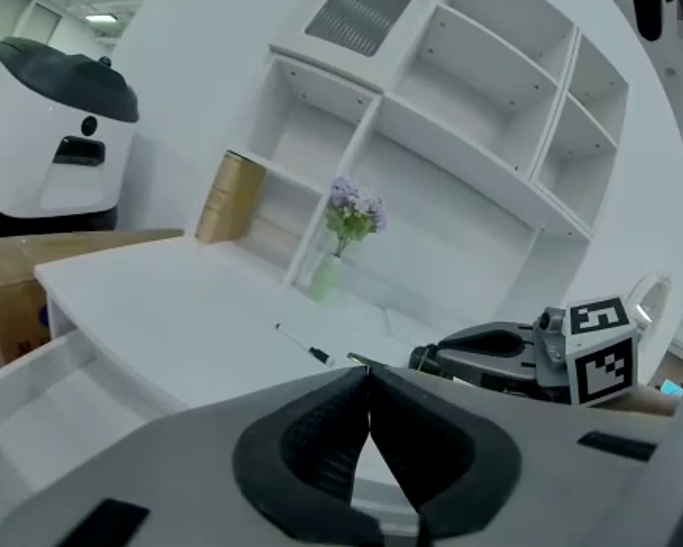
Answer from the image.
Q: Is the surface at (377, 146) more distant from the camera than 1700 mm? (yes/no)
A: No.
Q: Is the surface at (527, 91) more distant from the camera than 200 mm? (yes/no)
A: Yes.
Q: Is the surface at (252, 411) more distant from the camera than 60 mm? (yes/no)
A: Yes.
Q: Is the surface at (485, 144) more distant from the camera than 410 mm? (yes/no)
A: Yes.
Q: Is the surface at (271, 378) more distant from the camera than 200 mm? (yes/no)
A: Yes.
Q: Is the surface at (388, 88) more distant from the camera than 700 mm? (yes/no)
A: No.
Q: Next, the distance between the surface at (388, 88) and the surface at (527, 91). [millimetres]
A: 480
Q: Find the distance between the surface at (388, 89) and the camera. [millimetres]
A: 433
